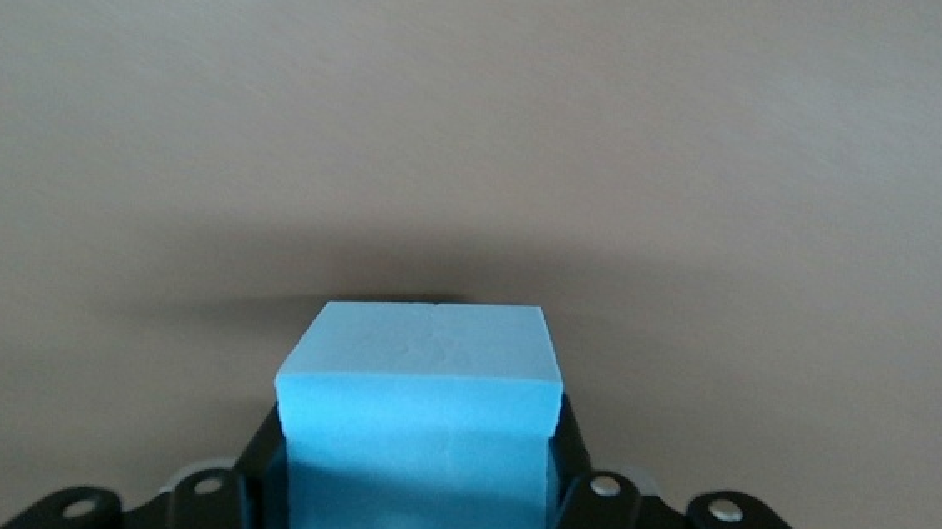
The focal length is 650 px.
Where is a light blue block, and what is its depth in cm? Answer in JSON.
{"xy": [420, 408], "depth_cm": 13.5}
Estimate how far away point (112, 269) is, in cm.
19.0
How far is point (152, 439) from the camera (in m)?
0.198
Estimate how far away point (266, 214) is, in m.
0.193
